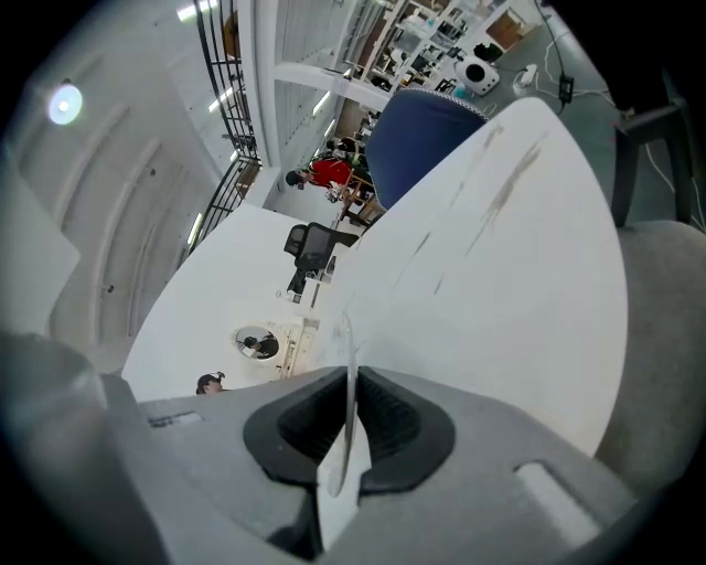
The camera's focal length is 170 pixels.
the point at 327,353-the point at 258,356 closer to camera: The point at 327,353
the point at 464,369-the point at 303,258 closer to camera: The point at 464,369
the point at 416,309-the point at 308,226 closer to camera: The point at 416,309
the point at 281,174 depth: 3.78 m
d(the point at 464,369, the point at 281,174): 5.13 m
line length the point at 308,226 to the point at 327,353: 1.41 m
